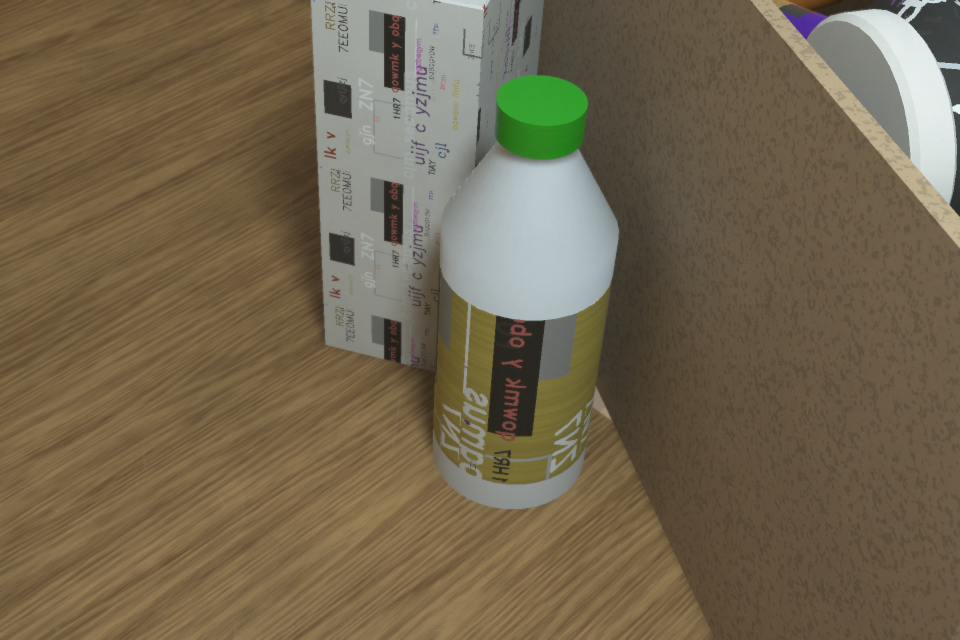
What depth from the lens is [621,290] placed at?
1.694ft

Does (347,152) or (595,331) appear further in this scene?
(347,152)

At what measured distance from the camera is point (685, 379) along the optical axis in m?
0.46

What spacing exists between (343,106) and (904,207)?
241 mm

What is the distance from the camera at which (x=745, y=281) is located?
405mm

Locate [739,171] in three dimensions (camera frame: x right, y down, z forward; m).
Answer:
(0.079, -0.045, 0.397)

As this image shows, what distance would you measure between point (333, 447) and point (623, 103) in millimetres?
182

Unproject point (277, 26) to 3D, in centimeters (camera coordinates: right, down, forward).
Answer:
(-12.2, -17.7, 78.0)

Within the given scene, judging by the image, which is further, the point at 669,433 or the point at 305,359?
the point at 305,359

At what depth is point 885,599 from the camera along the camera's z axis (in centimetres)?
34.9

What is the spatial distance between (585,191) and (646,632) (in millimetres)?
164

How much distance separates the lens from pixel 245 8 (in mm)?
794

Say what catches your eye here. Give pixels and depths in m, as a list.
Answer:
- bottle [522,304]: 0.442 m

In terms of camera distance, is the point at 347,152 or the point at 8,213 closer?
the point at 347,152

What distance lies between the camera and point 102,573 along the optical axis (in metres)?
0.48

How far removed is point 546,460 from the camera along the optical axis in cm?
49.9

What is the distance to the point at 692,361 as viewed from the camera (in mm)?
456

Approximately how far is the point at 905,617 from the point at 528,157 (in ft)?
0.59
